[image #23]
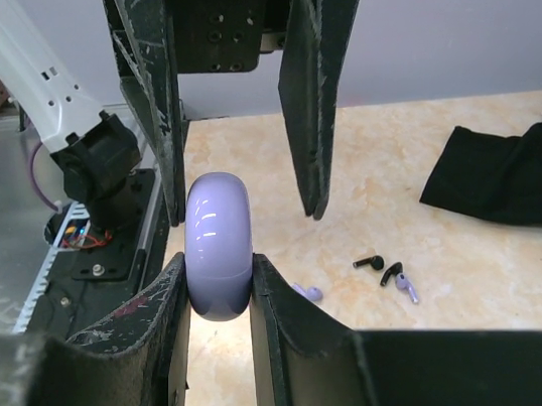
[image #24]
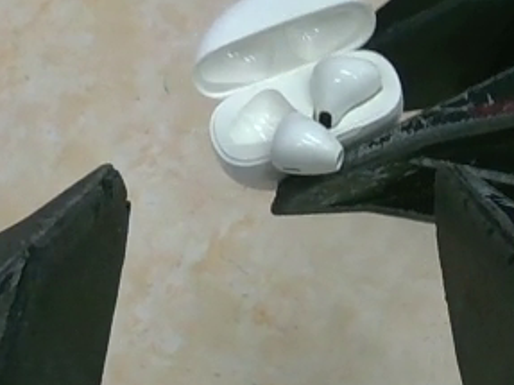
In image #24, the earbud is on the right.
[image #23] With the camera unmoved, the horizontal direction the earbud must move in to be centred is left.
